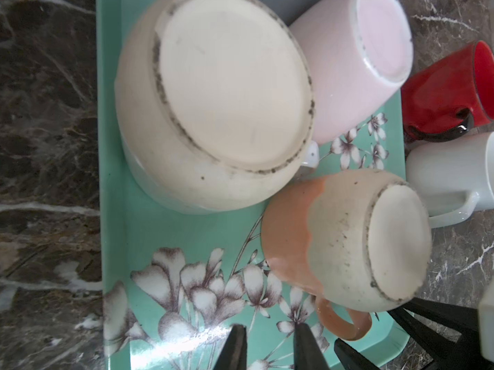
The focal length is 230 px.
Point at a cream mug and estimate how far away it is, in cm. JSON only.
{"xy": [215, 95], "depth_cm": 8.3}
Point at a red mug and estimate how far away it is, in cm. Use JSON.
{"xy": [453, 95], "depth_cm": 26.0}
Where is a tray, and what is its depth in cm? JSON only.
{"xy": [169, 318], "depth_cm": 15.7}
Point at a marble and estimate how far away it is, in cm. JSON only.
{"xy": [22, 355], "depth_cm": 12.3}
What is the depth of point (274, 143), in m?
0.094
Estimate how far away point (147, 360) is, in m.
0.149
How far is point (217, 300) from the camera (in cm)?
17.4
